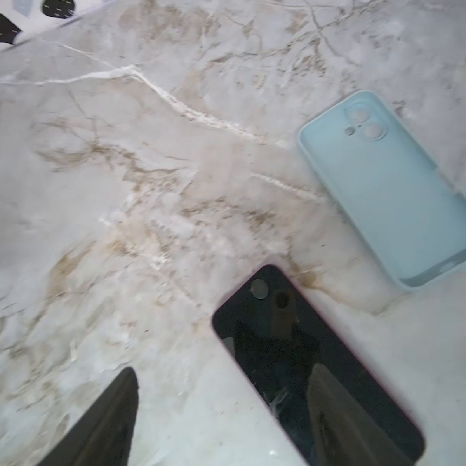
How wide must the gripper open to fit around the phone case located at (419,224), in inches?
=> 3.1 inches.
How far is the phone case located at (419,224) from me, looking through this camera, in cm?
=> 20.0 centimetres.
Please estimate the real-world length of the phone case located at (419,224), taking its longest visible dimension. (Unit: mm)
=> 157 millimetres.
